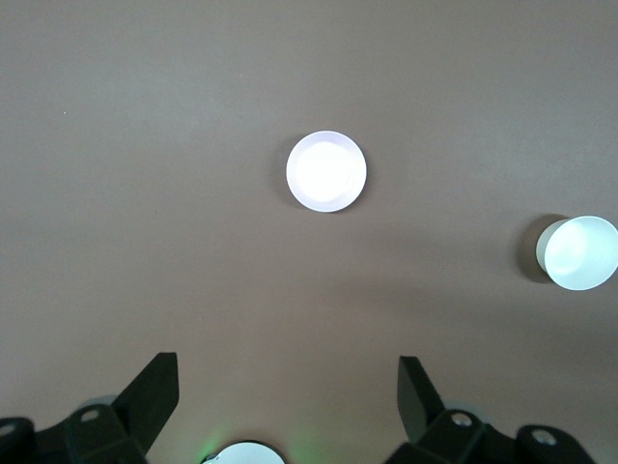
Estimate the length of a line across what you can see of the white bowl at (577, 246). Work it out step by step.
Physical span ≈ 11.2 cm
Opposite edges: (576, 217), (576, 289)
Apparent span = 289 − 217 = 72 px
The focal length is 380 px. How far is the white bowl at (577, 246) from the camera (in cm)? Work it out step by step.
Depth = focal length × physical span ÷ apparent span = 380 × 11.2 ÷ 72 = 59.1 cm
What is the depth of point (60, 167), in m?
0.604
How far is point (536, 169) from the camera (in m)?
0.597
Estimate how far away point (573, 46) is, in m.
0.566
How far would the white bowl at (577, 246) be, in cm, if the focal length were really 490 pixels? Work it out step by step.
Depth = focal length × physical span ÷ apparent span = 490 × 11.2 ÷ 72 = 76.2 cm
